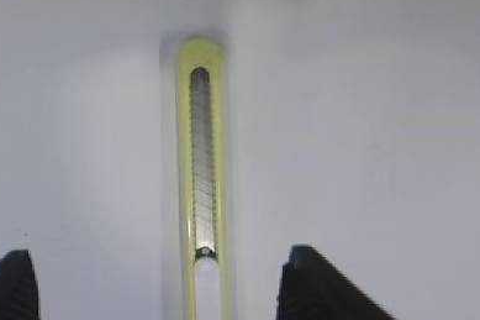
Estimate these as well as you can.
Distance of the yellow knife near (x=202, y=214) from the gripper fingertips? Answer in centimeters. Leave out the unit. 8.9
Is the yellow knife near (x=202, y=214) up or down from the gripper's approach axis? down
